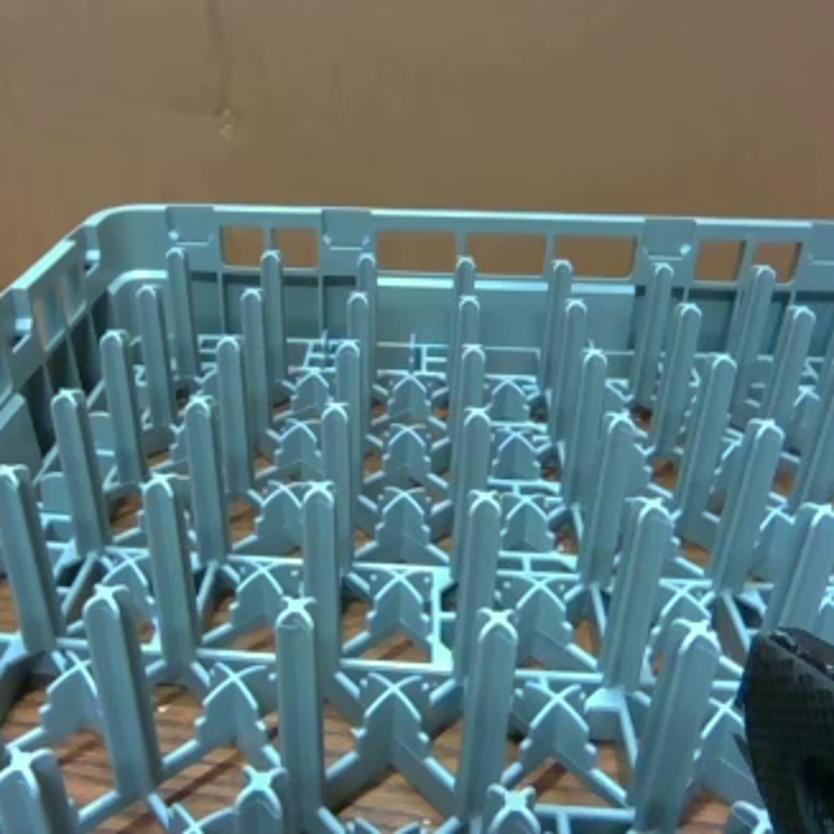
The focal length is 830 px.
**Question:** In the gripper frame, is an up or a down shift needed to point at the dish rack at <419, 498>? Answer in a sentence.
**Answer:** To aim directly at the dish rack at <419, 498>, the end effector must shift, in its own frame, down.

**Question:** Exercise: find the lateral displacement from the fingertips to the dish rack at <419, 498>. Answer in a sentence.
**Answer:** Relative to the jaws, the side-to-side position of the dish rack at <419, 498> is 0.029 m to the right.

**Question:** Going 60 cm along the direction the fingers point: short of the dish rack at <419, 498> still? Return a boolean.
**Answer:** false

